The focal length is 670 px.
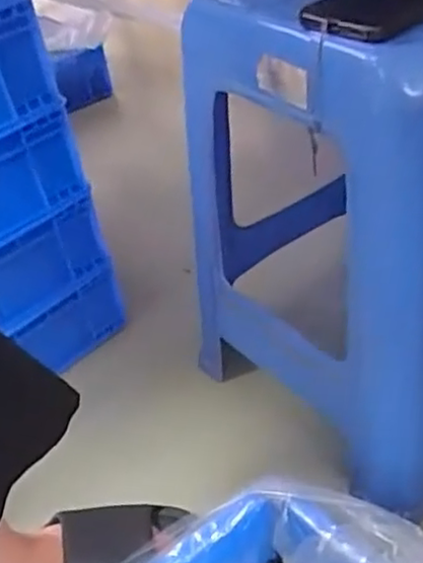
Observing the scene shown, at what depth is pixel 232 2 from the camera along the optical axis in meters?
0.531

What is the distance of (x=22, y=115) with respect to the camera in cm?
72.0

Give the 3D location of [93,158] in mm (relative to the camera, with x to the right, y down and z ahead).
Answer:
(-244, -256, 1485)

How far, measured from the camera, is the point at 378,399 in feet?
1.879

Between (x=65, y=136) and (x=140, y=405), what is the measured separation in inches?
12.31

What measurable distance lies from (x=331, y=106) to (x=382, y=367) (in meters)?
0.223

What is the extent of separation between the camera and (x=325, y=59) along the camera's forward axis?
454mm

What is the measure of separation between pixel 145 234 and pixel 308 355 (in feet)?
2.501

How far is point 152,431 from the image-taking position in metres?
0.766

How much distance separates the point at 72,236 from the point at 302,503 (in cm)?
43.2

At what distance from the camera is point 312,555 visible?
51.3 centimetres

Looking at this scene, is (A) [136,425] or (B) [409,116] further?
(A) [136,425]

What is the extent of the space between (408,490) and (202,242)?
1.092 ft

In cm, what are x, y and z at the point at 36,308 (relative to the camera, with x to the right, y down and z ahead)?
(-20.1, 3.4, 79.8)

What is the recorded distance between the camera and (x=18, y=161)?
2.414 ft

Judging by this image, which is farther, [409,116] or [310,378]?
[310,378]

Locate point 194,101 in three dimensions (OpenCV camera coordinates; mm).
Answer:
(-13, -157, 616)

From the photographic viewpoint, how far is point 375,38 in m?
0.426

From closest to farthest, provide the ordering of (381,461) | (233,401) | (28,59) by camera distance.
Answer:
(381,461), (28,59), (233,401)

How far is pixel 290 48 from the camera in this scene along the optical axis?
0.485 meters

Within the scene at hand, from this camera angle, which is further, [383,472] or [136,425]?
[136,425]

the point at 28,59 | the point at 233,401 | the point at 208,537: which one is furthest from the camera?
the point at 233,401

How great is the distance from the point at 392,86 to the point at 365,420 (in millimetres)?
295
